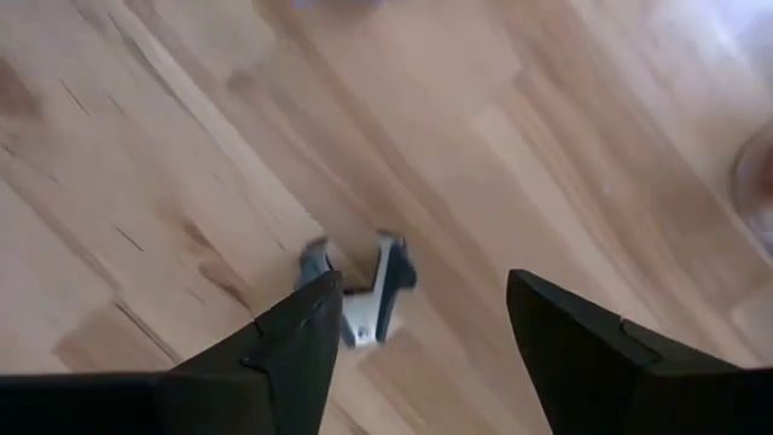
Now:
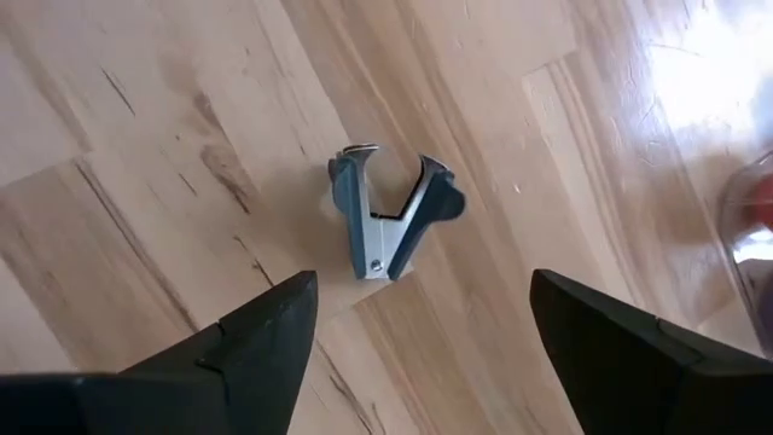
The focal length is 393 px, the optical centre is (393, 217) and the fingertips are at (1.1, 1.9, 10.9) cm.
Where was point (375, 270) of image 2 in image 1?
[362, 336]
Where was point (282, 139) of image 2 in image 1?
[260, 240]
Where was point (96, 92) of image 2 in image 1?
[111, 244]
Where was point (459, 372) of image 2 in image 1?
[470, 406]
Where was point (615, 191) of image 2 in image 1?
[596, 197]
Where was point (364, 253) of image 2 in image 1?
[347, 326]
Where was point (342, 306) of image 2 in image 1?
[346, 367]
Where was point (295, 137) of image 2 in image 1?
[271, 235]
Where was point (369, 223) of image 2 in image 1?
[347, 299]
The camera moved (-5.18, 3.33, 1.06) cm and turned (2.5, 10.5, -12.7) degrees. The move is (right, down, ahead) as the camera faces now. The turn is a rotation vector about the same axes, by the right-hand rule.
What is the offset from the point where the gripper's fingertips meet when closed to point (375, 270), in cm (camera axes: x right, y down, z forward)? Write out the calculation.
Match in image 1: (362, 336)
Lens distortion: small
With the camera's turn undone = (362, 336) rotated by (-2.5, -10.5, 12.7) degrees = (258, 341)
Shift in x = 258 − 375 = -117 px
Pixels from centre = 258 − 393 = -135 px
Depth = (focal length × move right − pixels from centre × move ahead) ÷ shift = (393 × (-5.18) − (-135) × 1.06) ÷ (-117) = (-2035.74 − (-143.1)) ÷ (-117) = -1892.64 ÷ (-117) = 16.2 cm
Right of the camera = (x − centre x) × depth ÷ focal length = (375 − 393) × 16.2 ÷ 393 = -0.7 cm
Down from the camera = (y − centre y) × depth ÷ focal length = (270 − 217) × 16.2 ÷ 393 = 2.2 cm
From the fingertips = (right, down, depth) − fingertips = (-0.7, 2.2, 16.2) − (1.1, 1.9, 10.9) = (-1.8, 0.3, 5.3) cm
Is that point where the fingertips would close? no
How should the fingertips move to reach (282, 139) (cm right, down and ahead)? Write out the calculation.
Match in image 1: (260, 240)
Lens distortion: small
With the camera's turn undone = (260, 240) rotated by (-2.5, -10.5, 12.7) degrees = (170, 219)
Shift in x = 170 − 282 = -112 px
Pixels from centre = 170 − 393 = -223 px
Depth = (focal length × move right − pixels from centre × move ahead) ÷ shift = (393 × (-5.18) − (-223) × 1.06) ÷ (-112) = (-2035.74 − (-236.38)) ÷ (-112) = -1799.36 ÷ (-112) = 16.1 cm
Right of the camera = (x − centre x) × depth ÷ focal length = (282 − 393) × 16.1 ÷ 393 = -4.5 cm
Down from the camera = (y − centre y) × depth ÷ focal length = (139 − 217) × 16.1 ÷ 393 = -3.2 cm
From the fingertips = (right, down, depth) − fingertips = (-4.5, -3.2, 16.1) − (1.1, 1.9, 10.9) = (-5.6, -5.1, 5.2) cm
Is that point where the fingertips would close? no
